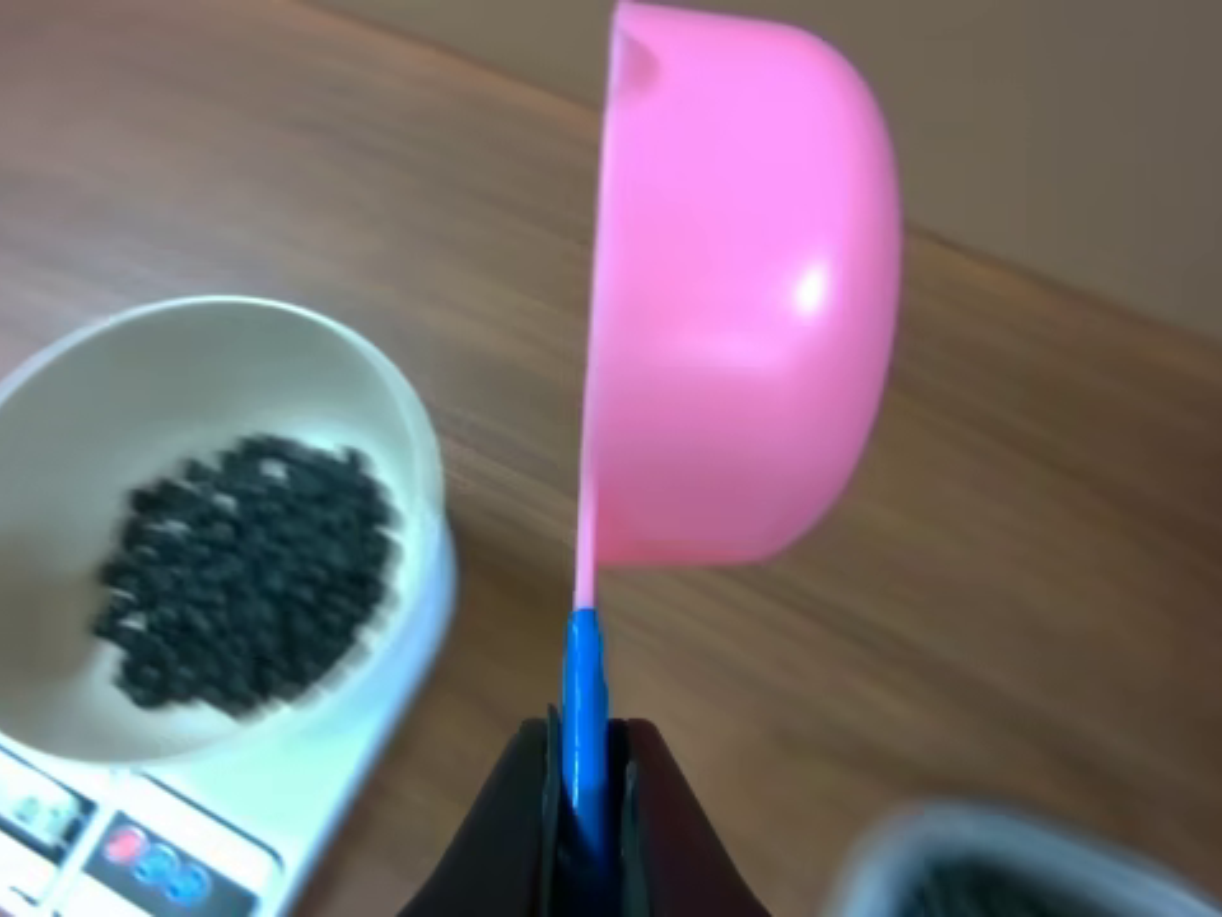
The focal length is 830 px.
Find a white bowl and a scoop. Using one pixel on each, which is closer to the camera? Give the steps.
White bowl: at (204, 370), depth ≈ 32.7 cm
Scoop: at (747, 182), depth ≈ 9.2 cm
Comparison: 9.2 < 32.7
Closer to the camera: scoop
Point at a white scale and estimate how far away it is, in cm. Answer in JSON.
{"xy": [194, 839], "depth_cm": 30.1}
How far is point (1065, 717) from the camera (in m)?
0.35
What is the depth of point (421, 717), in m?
0.34
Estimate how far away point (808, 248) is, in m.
0.09
